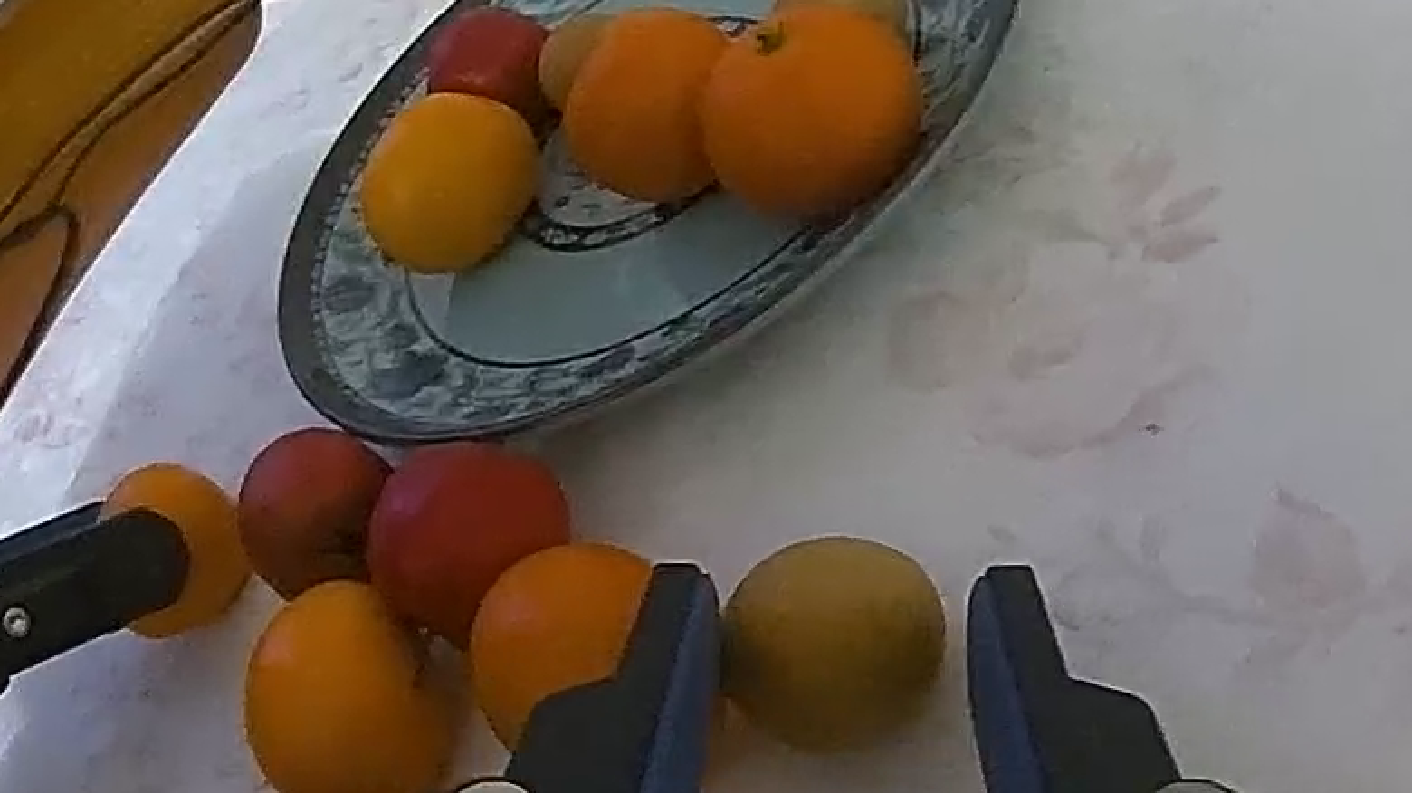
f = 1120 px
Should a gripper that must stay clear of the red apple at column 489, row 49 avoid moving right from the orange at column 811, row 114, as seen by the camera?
No
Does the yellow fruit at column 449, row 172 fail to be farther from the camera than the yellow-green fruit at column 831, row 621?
No
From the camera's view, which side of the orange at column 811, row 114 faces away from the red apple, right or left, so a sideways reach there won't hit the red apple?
Right
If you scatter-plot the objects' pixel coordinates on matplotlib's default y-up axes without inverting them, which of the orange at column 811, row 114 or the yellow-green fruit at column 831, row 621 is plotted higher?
The yellow-green fruit
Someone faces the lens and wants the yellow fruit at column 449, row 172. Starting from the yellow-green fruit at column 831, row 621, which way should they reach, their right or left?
Right
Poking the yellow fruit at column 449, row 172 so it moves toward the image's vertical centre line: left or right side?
Left
